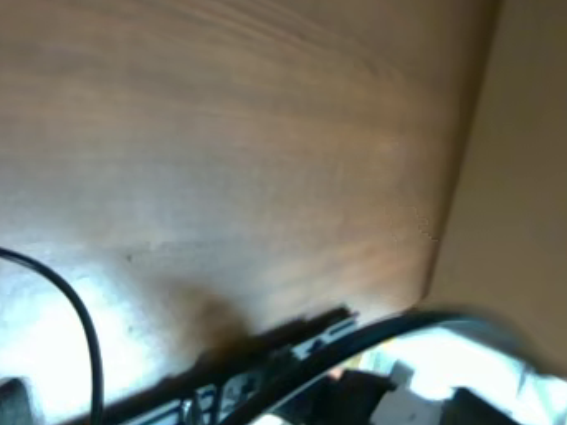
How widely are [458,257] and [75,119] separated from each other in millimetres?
838

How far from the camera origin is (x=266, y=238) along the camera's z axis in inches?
22.05

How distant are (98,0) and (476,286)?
863 mm

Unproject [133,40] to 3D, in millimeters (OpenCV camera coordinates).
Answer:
(-103, -117, 362)

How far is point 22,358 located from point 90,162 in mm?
142

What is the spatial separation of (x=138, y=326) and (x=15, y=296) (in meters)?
0.120

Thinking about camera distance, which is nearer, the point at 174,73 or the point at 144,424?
the point at 174,73

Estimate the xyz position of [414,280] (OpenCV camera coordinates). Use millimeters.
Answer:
(234, 123, 983)

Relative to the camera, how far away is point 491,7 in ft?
2.992

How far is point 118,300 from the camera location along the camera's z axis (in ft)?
1.356

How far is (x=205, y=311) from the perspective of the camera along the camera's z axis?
50.9cm

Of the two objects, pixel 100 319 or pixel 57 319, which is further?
pixel 100 319

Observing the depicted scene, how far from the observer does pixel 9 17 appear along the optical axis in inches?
11.44

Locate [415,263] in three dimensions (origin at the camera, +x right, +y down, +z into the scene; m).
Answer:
(0.230, 0.090, 0.956)

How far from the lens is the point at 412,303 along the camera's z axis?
1012 mm

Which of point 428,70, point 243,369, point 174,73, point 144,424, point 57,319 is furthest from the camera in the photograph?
point 428,70

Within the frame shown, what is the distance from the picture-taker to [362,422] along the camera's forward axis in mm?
500

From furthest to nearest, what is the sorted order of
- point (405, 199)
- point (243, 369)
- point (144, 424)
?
1. point (405, 199)
2. point (243, 369)
3. point (144, 424)

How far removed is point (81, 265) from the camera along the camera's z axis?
376 mm

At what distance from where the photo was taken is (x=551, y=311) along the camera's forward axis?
92.5 cm

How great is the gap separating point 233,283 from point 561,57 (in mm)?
711

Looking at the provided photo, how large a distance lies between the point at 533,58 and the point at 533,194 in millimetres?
230

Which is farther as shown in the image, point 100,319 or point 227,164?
point 227,164
